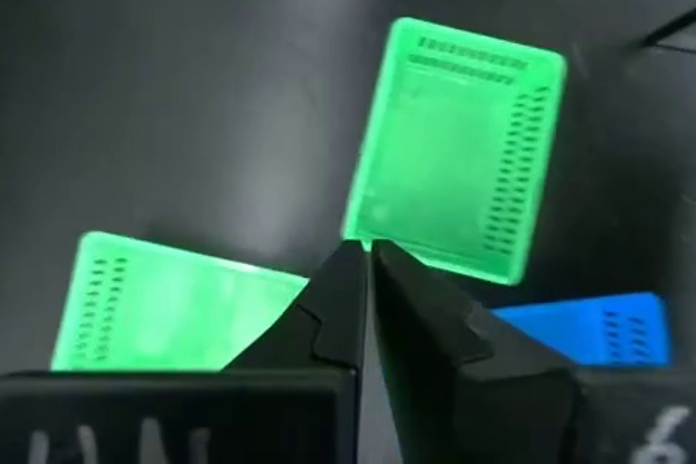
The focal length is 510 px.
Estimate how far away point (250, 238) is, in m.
0.375
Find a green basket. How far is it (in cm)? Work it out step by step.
Pixel: (451, 169)
Opposite edges: (367, 129), (544, 172)
Size in the image = √((544 − 367)² + (172 − 129)²) = 182 px
Physical size ≈ 12.4 cm
Distance = focal length × physical size / size in the image = 510 × 12.4 / 182 = 34.7 cm
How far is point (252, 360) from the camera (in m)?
0.061
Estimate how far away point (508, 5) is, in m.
0.387
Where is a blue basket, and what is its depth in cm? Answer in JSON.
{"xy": [606, 331], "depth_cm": 32.6}
